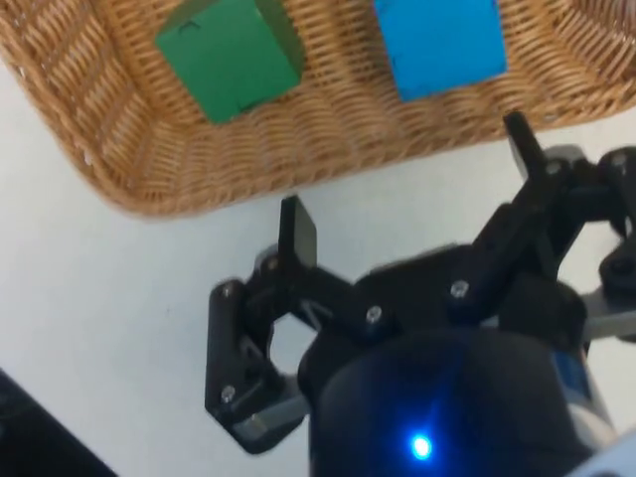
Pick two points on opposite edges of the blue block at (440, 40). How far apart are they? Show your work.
Actual span ≈ 3.5 cm
Edge pixels: (386, 51), (502, 29)
Span in pixels = √((502 − 386)² + (51 − 29)²) = 118 px
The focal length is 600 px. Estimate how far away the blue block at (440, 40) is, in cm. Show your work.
Depth = focal length × actual span / span in pixels = 600 × 3.5 / 118 = 17.8 cm
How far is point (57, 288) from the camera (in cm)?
46.5
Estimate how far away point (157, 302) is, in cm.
46.9
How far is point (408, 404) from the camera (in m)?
0.11
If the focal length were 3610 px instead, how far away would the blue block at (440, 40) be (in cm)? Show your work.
Depth = focal length × actual span / span in pixels = 3610 × 3.5 / 118 = 107.1 cm
